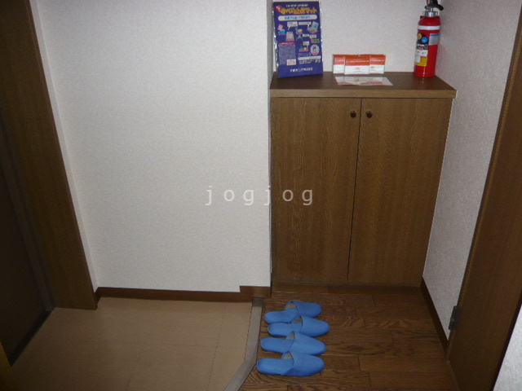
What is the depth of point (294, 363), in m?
1.565
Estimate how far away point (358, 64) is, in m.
1.909
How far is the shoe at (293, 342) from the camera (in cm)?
169.7
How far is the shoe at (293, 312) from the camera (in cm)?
187.1
